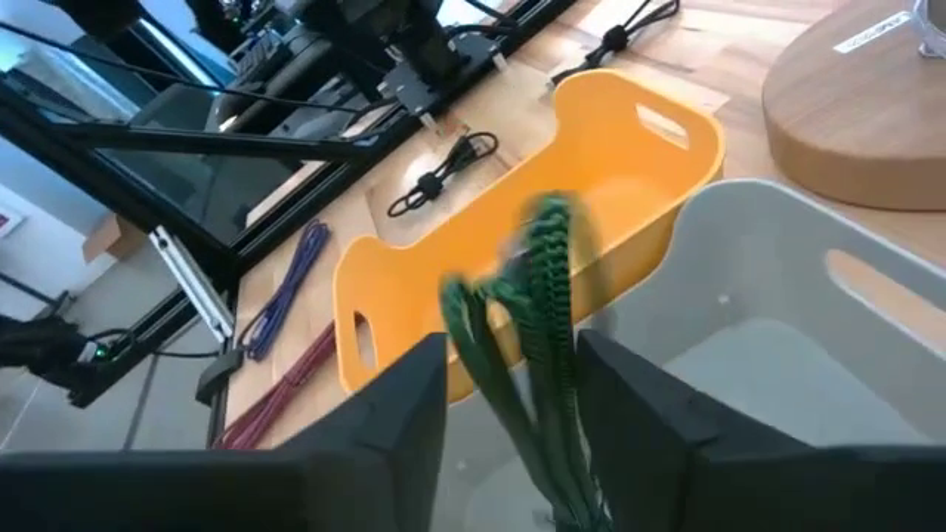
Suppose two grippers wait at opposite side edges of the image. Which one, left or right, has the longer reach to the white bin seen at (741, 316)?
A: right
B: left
B

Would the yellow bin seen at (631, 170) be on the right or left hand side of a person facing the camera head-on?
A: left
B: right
A

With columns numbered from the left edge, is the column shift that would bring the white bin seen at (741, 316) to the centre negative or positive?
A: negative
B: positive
A

